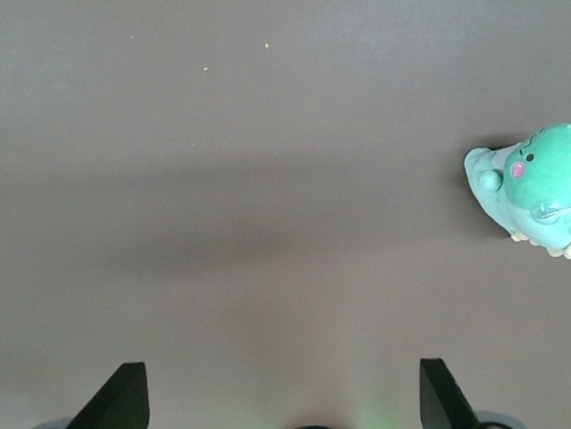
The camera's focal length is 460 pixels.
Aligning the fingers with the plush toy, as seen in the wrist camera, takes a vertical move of 4.1 centimetres up.
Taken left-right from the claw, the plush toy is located 23.4 centimetres right.
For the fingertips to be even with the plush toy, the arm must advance 27.3 centimetres.
